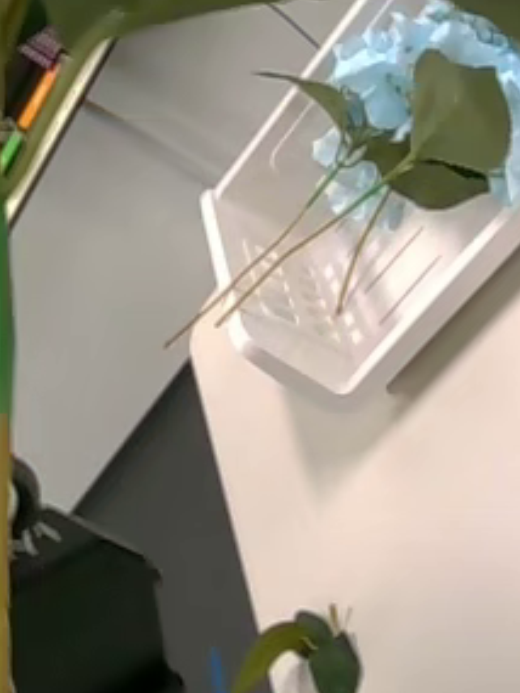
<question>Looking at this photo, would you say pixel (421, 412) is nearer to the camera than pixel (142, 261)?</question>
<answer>yes</answer>
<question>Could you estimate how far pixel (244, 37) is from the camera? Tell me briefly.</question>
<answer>The z-distance from the camera to pixel (244, 37) is 2.31 m.</answer>
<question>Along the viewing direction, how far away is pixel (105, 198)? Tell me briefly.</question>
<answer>The picture puts pixel (105, 198) at a depth of 2.50 m.</answer>
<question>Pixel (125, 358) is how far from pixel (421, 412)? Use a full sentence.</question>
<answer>The real-world distance between pixel (421, 412) and pixel (125, 358) is approximately 2.20 m.</answer>
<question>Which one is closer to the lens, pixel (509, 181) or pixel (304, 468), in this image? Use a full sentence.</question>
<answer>Pixel (509, 181) and pixel (304, 468) differ in depth, and the closer of them is pixel (509, 181).</answer>
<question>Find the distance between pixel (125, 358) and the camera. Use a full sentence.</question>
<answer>Seen from the camera, pixel (125, 358) lies at a depth of 2.84 m.</answer>
